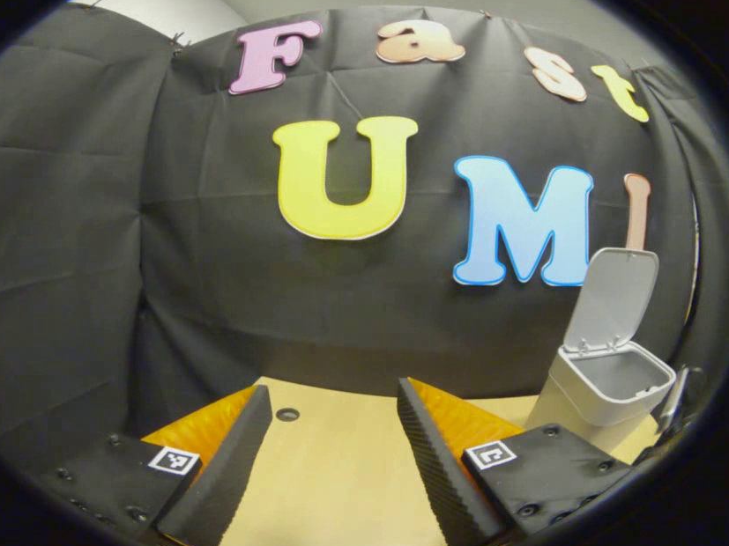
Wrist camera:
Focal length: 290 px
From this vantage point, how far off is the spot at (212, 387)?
The depth is 77.9 centimetres.
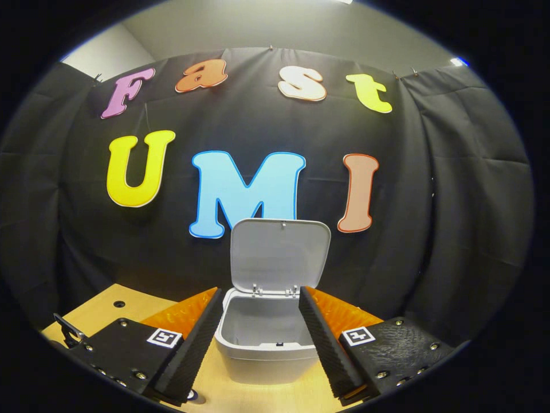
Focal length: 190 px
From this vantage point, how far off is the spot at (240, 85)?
The depth is 52.6 centimetres.
